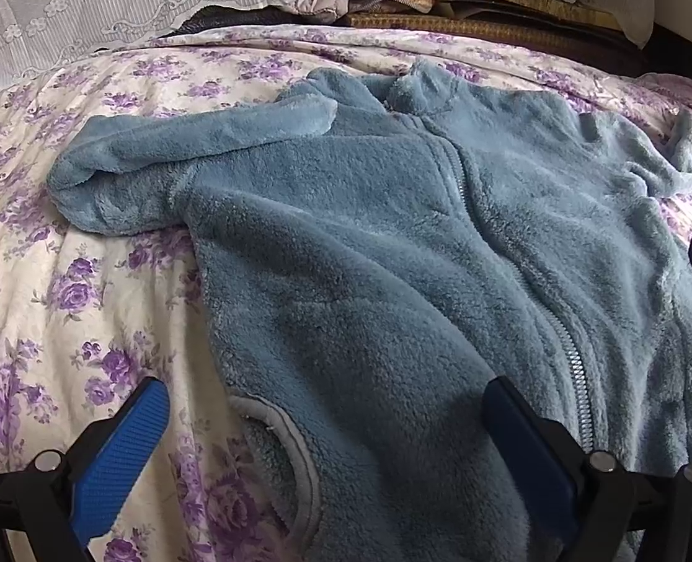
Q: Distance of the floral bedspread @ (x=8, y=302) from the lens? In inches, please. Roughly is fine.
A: Roughly 7 inches.
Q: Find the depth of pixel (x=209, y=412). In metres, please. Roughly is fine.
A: It's roughly 0.14 metres from the lens.
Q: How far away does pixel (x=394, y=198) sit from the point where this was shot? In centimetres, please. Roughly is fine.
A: 22 centimetres from the camera.
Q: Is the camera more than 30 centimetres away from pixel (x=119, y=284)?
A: No.
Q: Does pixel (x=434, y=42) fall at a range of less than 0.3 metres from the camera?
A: No.
